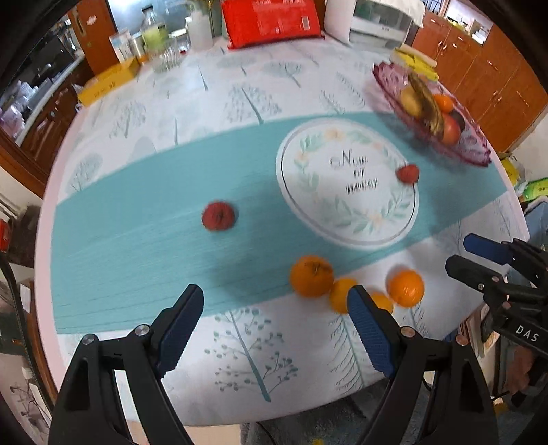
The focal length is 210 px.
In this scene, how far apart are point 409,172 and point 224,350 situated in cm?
30.0

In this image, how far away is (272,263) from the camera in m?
0.21

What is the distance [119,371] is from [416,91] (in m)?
0.59

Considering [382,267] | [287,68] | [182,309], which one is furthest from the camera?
[287,68]

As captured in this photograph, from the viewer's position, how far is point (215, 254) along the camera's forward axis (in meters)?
0.21

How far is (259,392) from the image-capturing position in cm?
16.6

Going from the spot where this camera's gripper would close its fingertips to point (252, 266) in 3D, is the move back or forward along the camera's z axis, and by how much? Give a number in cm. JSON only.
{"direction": "forward", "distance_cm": 7.8}

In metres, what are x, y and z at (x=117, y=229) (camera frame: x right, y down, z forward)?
(-0.199, -0.003, 0.217)

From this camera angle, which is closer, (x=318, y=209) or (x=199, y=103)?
(x=318, y=209)

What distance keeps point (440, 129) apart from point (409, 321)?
27.5 cm

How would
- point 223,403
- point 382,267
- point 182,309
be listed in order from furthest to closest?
point 382,267 > point 223,403 > point 182,309

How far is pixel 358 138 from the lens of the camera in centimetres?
27.1

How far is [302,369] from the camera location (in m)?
0.17

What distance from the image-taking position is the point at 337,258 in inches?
8.37

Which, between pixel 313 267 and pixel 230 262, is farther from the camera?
pixel 230 262

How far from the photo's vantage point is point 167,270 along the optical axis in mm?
204

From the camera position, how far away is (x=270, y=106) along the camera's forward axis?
28.8cm

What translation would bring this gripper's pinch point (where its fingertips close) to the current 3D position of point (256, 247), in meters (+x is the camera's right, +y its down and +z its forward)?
(-0.017, -0.019, 0.084)

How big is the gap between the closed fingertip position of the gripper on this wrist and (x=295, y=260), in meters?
0.08

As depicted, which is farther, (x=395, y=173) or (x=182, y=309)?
(x=395, y=173)

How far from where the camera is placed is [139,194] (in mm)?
234

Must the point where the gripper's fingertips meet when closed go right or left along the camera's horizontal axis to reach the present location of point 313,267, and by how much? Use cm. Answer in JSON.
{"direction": "right", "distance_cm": 3.5}

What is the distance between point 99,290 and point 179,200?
16.0 cm

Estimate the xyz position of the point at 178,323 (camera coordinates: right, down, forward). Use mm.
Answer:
(-43, 42, 82)

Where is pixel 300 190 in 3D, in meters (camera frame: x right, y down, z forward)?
(0.032, -0.048, 0.238)

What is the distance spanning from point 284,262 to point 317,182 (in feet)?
0.34

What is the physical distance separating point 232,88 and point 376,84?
30.9cm
